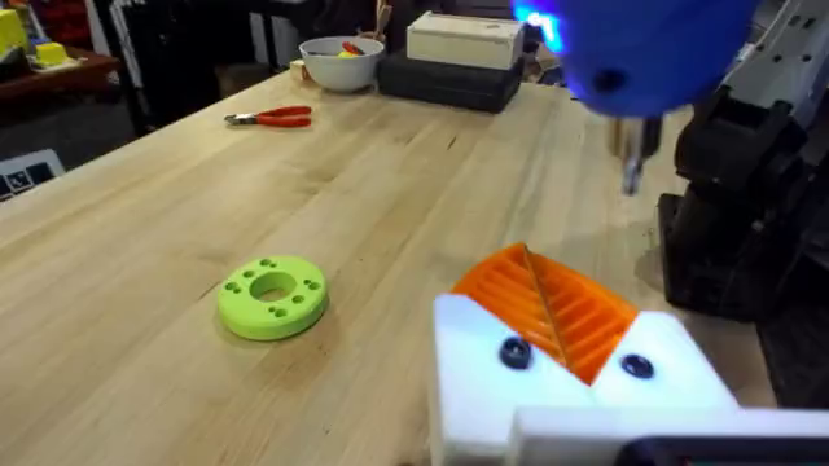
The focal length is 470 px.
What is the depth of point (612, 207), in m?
0.550
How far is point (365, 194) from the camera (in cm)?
56.1
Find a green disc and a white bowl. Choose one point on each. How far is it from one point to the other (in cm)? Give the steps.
Green disc: at (275, 290), depth ≈ 41.4 cm
White bowl: at (343, 75), depth ≈ 82.1 cm
Gap in the image plane ≈ 32.9 cm
Depth gap = 82.1 - 41.4 = 40.7 cm
Distance = sqrt(gap in the image plane^2 + depth gap^2) = sqrt(32.9^2 + 40.7^2) = 52.3 cm
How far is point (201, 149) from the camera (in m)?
0.658
